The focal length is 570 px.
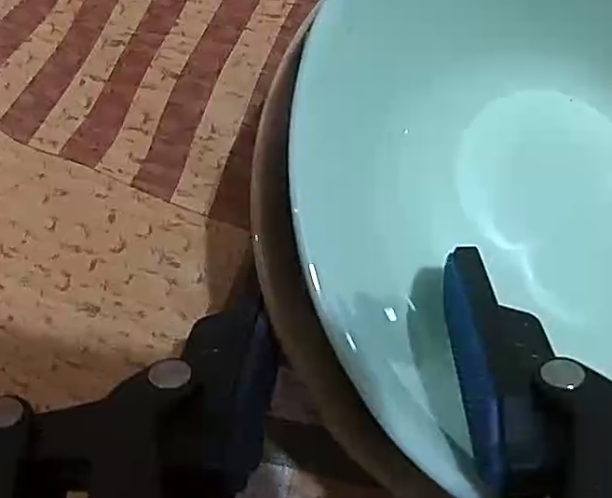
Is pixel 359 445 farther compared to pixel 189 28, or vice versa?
pixel 189 28

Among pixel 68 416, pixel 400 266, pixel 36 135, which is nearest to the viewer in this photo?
pixel 68 416

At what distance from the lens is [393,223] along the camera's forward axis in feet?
0.398

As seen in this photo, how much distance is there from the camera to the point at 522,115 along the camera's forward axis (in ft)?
0.456

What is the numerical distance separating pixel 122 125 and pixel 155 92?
0.014m

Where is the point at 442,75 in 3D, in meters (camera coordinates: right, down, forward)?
(0.032, -0.040, 0.127)

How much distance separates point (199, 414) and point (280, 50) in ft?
0.387

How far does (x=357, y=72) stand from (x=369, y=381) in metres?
0.059

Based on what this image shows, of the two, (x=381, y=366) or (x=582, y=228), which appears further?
(x=582, y=228)

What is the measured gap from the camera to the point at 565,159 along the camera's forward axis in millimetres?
140

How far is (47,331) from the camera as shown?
0.429 feet

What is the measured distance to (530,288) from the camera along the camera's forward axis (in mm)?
134

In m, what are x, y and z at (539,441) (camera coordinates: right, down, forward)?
(0.030, 0.027, 0.070)

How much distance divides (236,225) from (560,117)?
3.59 inches

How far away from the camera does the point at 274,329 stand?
0.321ft

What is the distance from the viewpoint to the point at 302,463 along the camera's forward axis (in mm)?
126

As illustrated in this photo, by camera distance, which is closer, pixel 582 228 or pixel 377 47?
pixel 377 47

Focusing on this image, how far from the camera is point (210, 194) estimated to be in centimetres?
15.0

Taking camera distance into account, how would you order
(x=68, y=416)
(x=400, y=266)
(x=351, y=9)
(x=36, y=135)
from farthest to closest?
(x=36, y=135) → (x=400, y=266) → (x=351, y=9) → (x=68, y=416)

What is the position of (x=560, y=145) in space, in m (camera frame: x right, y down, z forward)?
(0.068, -0.026, 0.140)

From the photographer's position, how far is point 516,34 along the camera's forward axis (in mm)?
130

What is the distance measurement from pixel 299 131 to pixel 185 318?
0.065m
